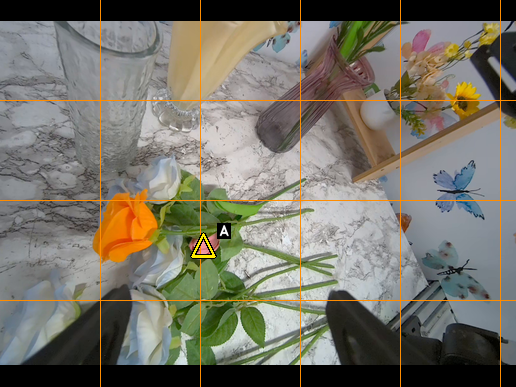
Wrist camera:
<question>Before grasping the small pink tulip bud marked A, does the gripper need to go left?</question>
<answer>Yes.</answer>
